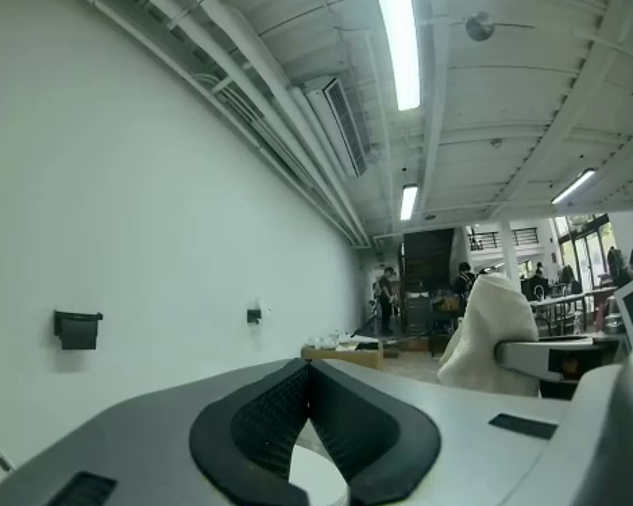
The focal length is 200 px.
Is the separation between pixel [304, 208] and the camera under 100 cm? no
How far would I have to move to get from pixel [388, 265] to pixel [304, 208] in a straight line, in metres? 3.171 m
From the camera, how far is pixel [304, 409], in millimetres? 97 mm
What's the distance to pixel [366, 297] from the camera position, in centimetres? 515.3 cm
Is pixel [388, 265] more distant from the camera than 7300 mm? no
